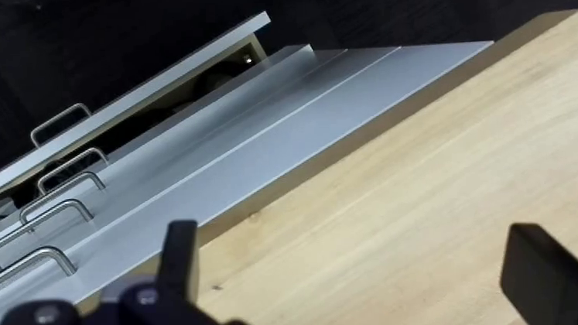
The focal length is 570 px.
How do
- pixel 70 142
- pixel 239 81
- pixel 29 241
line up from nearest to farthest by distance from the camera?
pixel 29 241, pixel 239 81, pixel 70 142

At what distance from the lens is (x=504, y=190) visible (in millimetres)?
351

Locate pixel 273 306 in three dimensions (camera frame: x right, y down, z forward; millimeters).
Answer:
(-9, 83, 326)

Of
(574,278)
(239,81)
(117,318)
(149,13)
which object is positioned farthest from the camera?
(149,13)

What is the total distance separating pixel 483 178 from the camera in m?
0.345

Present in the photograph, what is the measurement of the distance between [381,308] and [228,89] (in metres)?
0.489

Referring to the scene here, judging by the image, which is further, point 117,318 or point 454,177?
point 454,177

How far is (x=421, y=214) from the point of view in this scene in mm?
339

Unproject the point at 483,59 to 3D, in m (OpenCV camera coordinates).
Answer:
(0.114, -0.061, 0.347)

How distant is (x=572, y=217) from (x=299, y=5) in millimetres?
895

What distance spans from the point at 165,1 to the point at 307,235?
900 millimetres

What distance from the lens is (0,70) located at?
1.057 meters

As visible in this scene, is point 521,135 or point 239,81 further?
point 239,81

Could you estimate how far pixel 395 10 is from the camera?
1.217 metres

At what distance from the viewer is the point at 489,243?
0.354m

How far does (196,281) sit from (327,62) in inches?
20.56

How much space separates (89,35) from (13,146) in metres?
0.267

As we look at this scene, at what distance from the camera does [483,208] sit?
0.349 metres

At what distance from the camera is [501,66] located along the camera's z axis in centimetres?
33.6

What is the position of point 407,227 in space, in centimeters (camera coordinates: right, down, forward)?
(6.9, 3.9, 33.9)

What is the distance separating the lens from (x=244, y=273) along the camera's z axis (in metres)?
0.318

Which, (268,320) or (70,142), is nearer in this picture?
(268,320)
